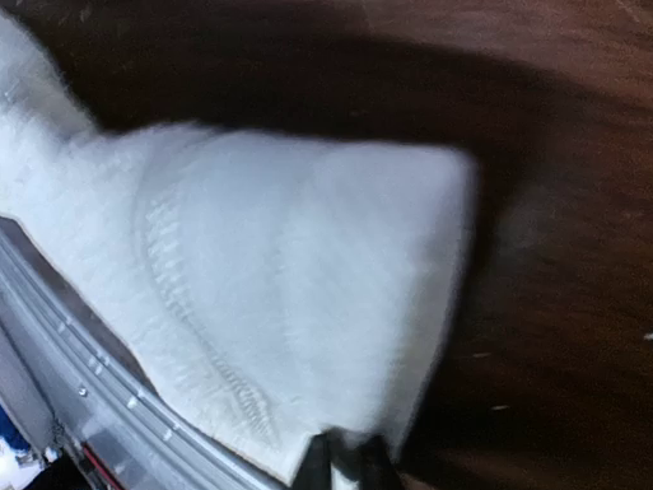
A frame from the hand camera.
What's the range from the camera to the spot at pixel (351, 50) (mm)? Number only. 59
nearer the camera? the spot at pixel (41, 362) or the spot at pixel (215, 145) spot at pixel (215, 145)
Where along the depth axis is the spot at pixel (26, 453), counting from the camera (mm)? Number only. 610
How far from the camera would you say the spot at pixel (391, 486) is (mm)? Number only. 70
